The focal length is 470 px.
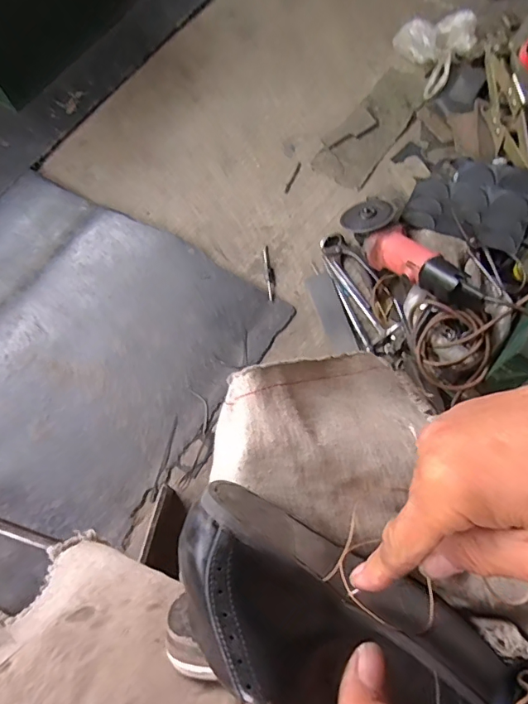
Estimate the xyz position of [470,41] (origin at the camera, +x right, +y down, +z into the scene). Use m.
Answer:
(0.358, -0.537, 0.809)

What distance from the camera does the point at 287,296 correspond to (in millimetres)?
819

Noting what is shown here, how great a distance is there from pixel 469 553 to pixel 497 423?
59 millimetres

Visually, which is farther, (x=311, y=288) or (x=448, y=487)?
(x=311, y=288)

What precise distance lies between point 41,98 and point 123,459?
2.428ft

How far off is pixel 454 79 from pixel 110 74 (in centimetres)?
67.6

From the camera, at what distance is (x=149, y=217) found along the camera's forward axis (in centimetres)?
86.8

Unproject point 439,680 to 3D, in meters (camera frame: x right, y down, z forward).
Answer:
(0.084, 0.157, 0.224)

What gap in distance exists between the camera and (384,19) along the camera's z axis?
3.076ft

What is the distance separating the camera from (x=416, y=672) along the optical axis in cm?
22.8

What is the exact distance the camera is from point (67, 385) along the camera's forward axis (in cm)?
75.7

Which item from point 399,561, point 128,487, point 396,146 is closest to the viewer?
point 399,561

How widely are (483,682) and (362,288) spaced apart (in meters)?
0.638

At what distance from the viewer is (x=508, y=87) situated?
740 millimetres

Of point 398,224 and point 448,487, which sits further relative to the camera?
point 398,224

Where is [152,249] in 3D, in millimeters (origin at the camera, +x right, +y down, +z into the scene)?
(-199, -183, 835)

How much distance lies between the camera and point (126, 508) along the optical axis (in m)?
0.698

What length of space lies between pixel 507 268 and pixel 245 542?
67.7cm

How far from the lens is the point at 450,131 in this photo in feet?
2.755

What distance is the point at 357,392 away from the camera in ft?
1.062

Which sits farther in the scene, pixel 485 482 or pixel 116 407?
pixel 116 407

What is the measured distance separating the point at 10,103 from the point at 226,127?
42.2 cm

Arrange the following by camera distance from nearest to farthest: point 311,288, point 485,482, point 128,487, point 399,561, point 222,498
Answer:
point 485,482
point 399,561
point 222,498
point 128,487
point 311,288
